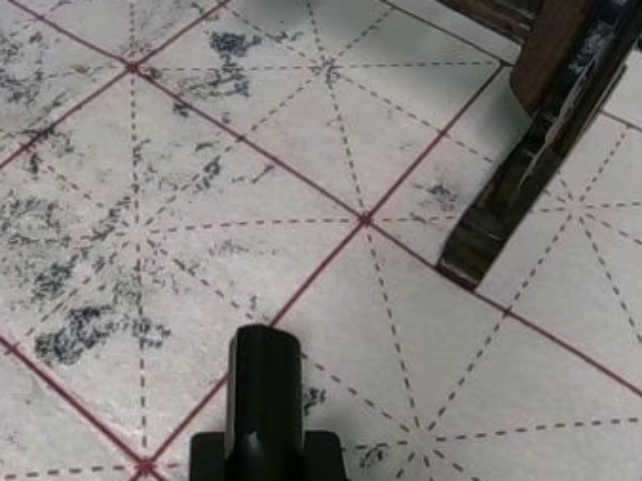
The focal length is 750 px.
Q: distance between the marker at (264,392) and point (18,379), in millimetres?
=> 71 millimetres
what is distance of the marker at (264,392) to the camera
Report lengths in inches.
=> 6.5 inches
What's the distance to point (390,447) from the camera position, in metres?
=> 0.194 metres
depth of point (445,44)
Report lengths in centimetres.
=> 29.1 centimetres
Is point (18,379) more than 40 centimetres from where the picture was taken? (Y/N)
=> N
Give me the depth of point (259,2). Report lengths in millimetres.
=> 292 millimetres
